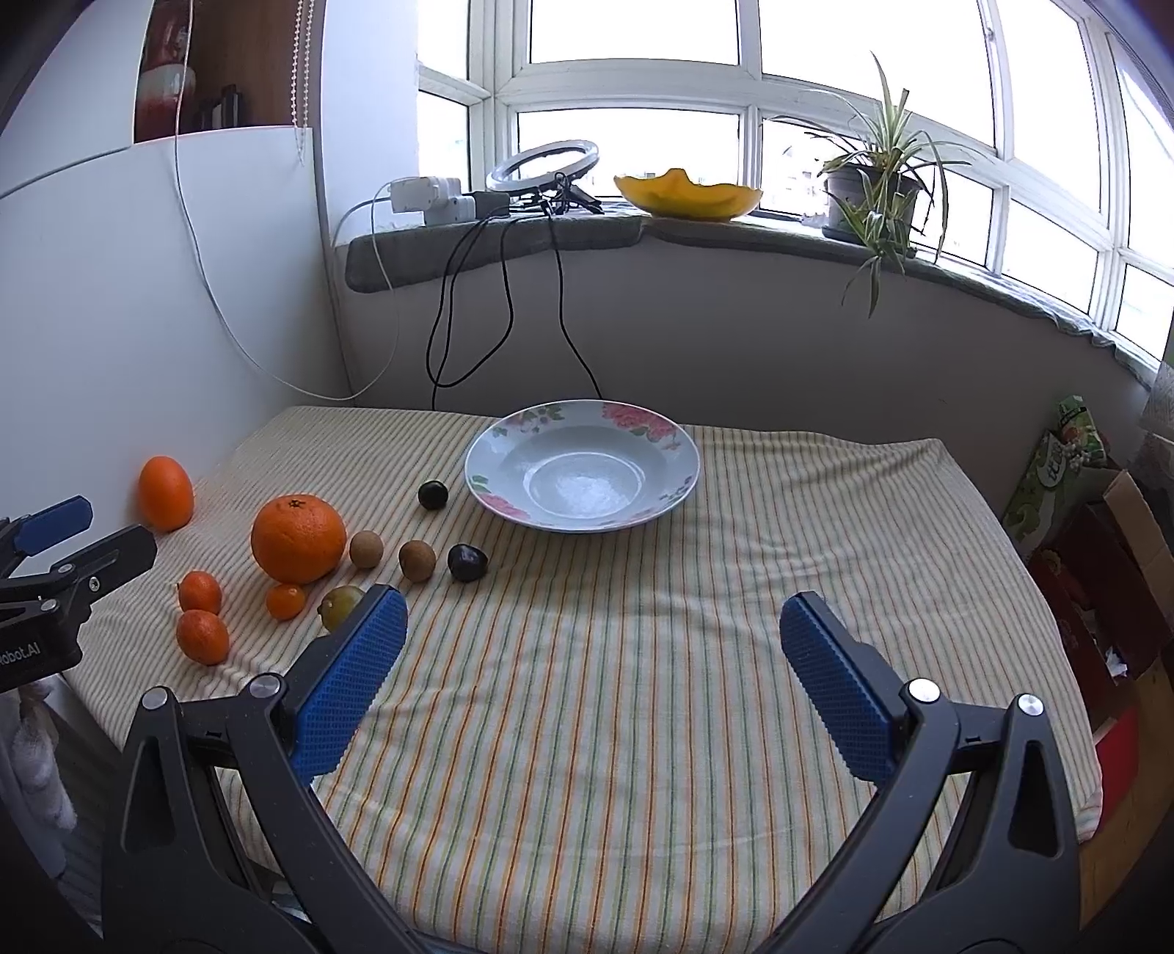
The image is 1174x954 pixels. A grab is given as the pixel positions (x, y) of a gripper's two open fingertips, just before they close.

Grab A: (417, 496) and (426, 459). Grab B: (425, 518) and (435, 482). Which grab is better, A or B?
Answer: B

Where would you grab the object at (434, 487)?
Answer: [[431, 478], [437, 523]]

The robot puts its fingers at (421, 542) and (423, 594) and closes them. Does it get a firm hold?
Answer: Yes

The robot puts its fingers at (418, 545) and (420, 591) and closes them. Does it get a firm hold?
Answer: Yes

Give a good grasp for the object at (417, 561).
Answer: [[421, 605], [429, 534]]

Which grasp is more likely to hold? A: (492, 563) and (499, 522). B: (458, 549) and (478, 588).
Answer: B

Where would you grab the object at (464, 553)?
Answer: [[439, 542], [500, 596]]

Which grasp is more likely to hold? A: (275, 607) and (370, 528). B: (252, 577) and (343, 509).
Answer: B

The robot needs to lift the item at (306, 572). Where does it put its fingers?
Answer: [[257, 575], [348, 517]]

